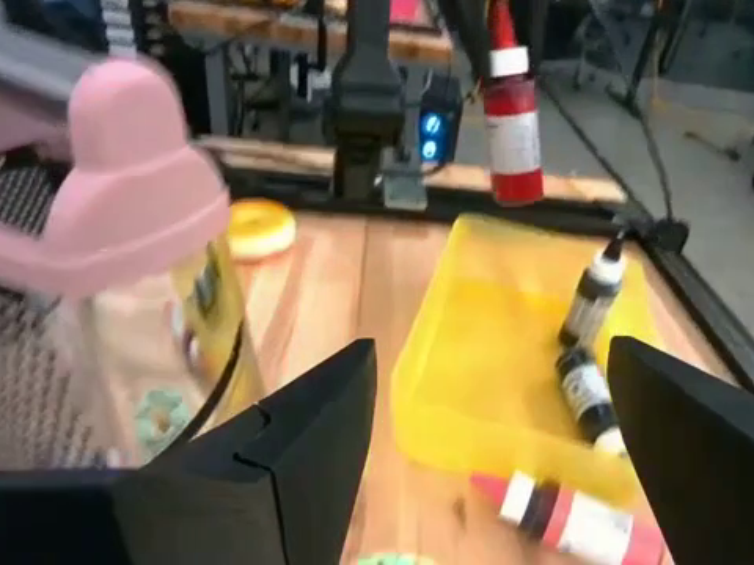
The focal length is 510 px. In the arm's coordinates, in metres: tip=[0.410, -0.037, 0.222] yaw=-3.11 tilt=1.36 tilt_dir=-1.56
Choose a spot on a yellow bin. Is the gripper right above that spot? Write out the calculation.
Yellow bin: pixel (492, 300)
Where the gripper would land: below the picture
Gap right in the picture: about 0.052 m
Gap up in the picture: about 0.345 m
Picture right, in the arm's axes = (cos(yaw), sin(yaw)) = (cos(-3.11), sin(-3.11)) = (-1.000, -0.032)
Picture up, in the arm's axes = (-sin(yaw), cos(yaw)) = (0.032, -1.000)
Move = gap right * picture right + gap up * picture up = 0.052 * (-1.000, -0.032) + 0.345 * (0.032, -1.000) = (-0.041, -0.347) m
Target = tip + move = (0.410, -0.037) + (-0.041, -0.347) = (0.369, -0.384) m
Length of the move = sqrt((-0.041)^2 + (-0.347)^2) = 0.349 m
Lined up (within 0.02 m)? 0.349 >= 0.02, so no
